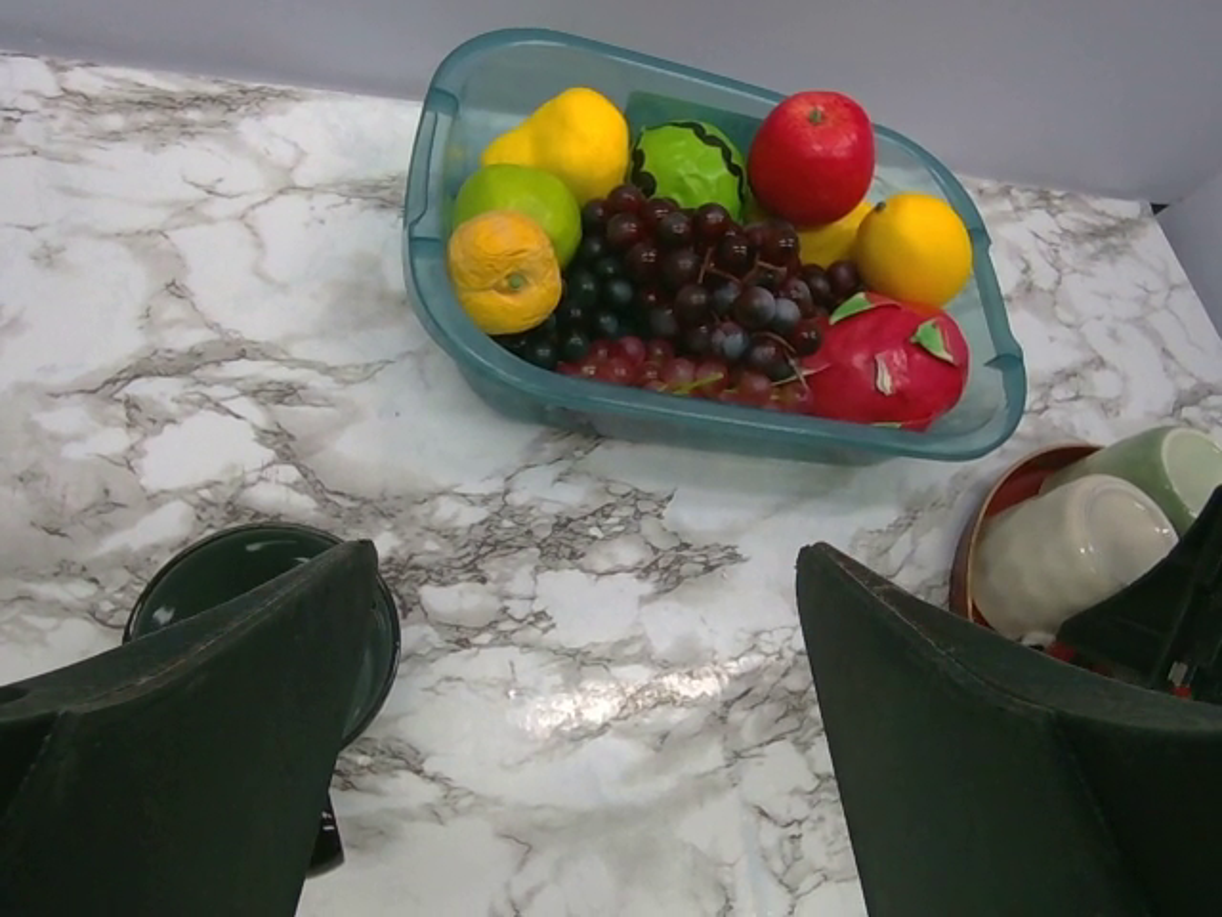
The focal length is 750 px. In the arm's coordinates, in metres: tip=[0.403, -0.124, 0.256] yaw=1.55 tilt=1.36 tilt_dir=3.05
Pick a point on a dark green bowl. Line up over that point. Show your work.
Dark green bowl: pixel (239, 558)
Spot straight below the gripper: (445, 729)
Offset right in the image ≈ -0.089 m
Offset up in the image ≈ 0.043 m
Image right, in the arm's axes = (cos(yaw), sin(yaw)) = (cos(1.55), sin(1.55)) = (0.021, 1.000)
Image up, in the arm's axes = (-sin(yaw), cos(yaw)) = (-1.000, 0.021)
Move = offset right × image right + offset up × image up = -0.089 × (0.021, 1.000) + 0.043 × (-1.000, 0.021) = (-0.045, -0.088) m
Target = tip + move = (0.403, -0.124) + (-0.045, -0.088) = (0.358, -0.212) m
Distance to move = √((-0.045)² + (-0.088)²) = 0.099 m
Lined up to begin with (within 0.02 m)? 0.099 ≥ 0.02, so no
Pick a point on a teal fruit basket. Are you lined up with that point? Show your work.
Teal fruit basket: pixel (503, 75)
Spot straight below the gripper: (445, 729)
Offset right in the image ≈ -0.013 m (measured in the arm's xy plane; from this camera angle, the point appears right of the landing spot)
Offset up in the image ≈ 0.354 m
Image right, in the arm's axes = (cos(yaw), sin(yaw)) = (cos(1.55), sin(1.55)) = (0.021, 1.000)
Image up, in the arm's axes = (-sin(yaw), cos(yaw)) = (-1.000, 0.021)
Move = offset right × image right + offset up × image up = -0.013 × (0.021, 1.000) + 0.354 × (-1.000, 0.021) = (-0.354, -0.006) m
Target = tip + move = (0.403, -0.124) + (-0.354, -0.006) = (0.049, -0.130) m
Distance to move = √((-0.354)² + (-0.006)²) = 0.354 m
Lined up (within 0.02 m)? 0.354 ≥ 0.02, so no
